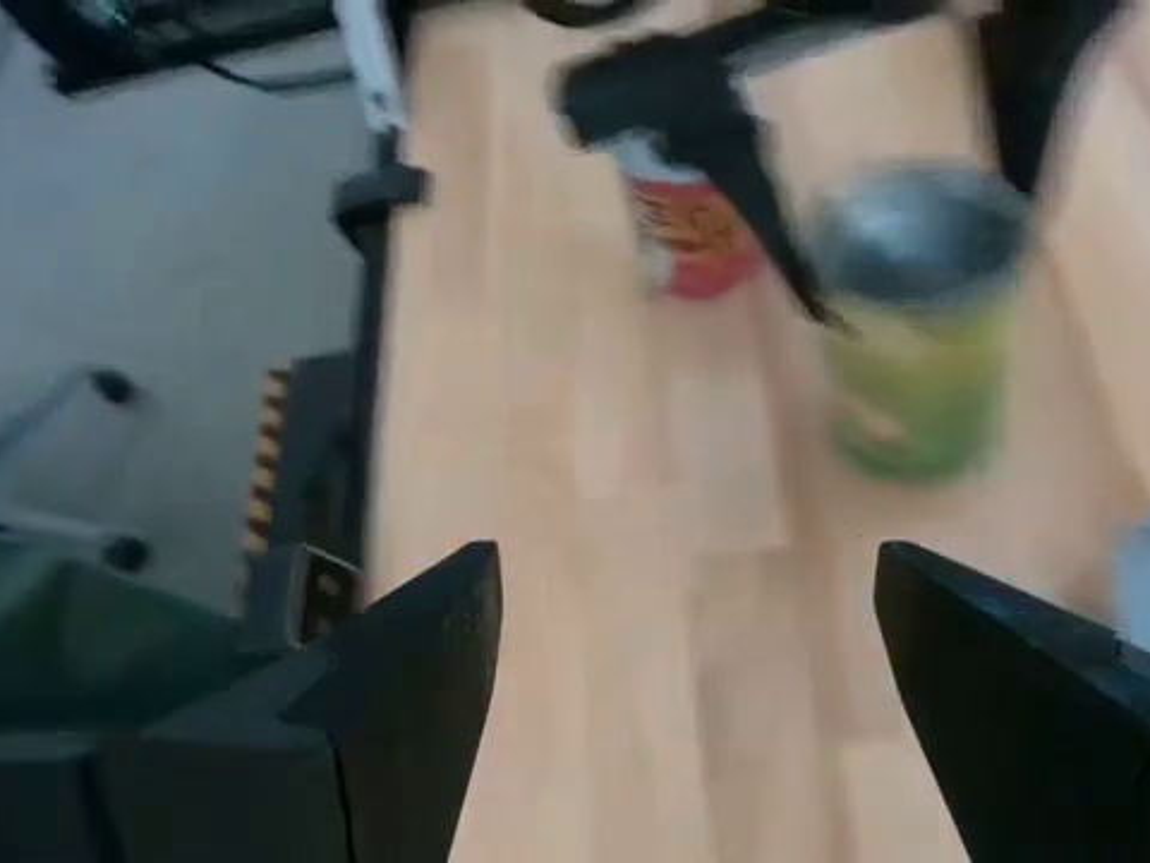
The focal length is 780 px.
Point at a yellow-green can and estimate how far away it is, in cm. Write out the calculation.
Position in the image: (923, 228)
Edge pixels: (833, 306), (1006, 332)
Apparent size = sqrt((1006 - 833)^2 + (332 - 306)^2) = 175 px
Real size: about 5.5 cm
Depth = focal length * real size / apparent size = 780 * 5.5 / 175 = 24.5 cm
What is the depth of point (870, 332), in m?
0.242
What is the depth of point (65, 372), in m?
1.667
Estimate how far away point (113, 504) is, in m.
1.488
